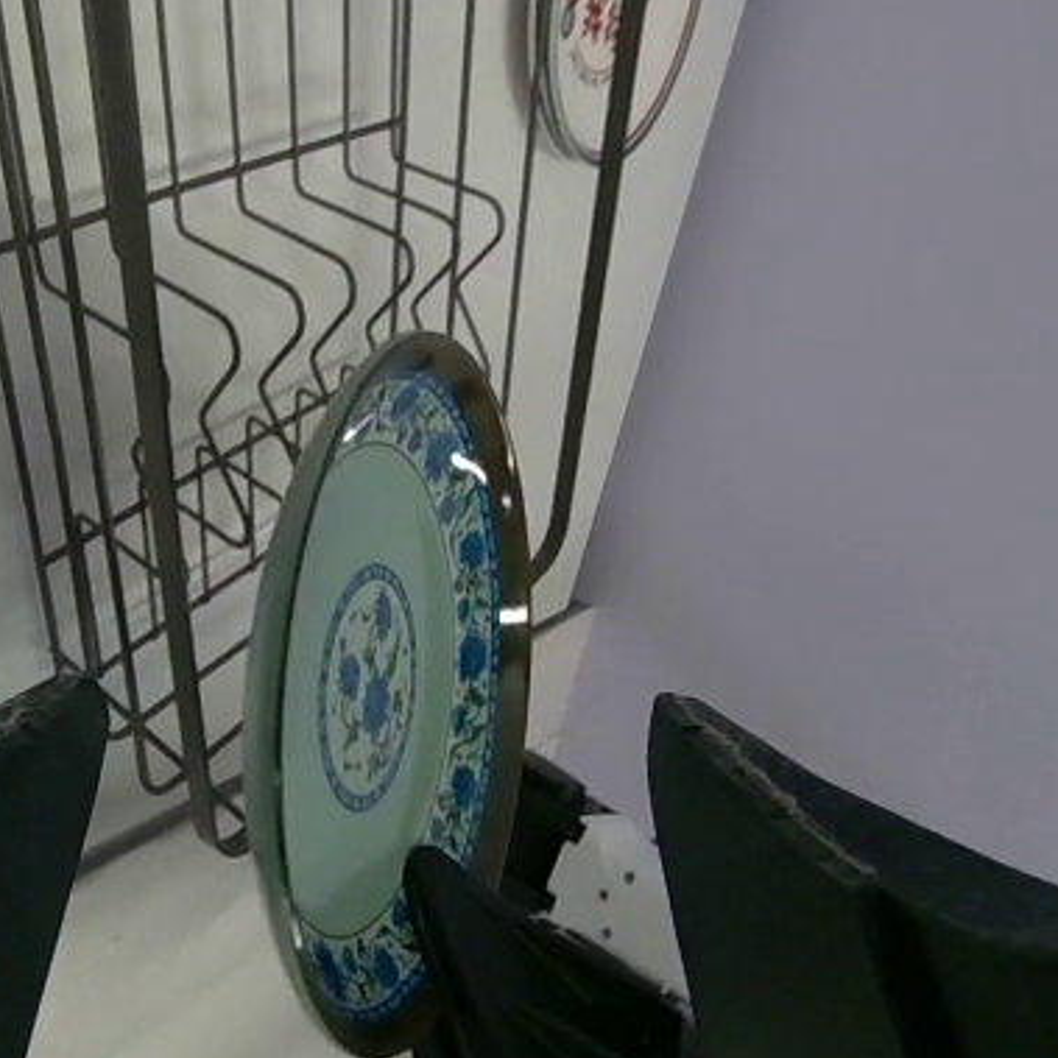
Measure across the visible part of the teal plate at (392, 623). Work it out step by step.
Real size ≈ 14.8 cm
Edge pixels: (364, 1053), (408, 337)
Apparent size = sqrt((408 - 364)^2 + (1053 - 337)^2) = 717 px
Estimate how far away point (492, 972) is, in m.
0.253
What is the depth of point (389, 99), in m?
0.470
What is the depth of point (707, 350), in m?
0.872
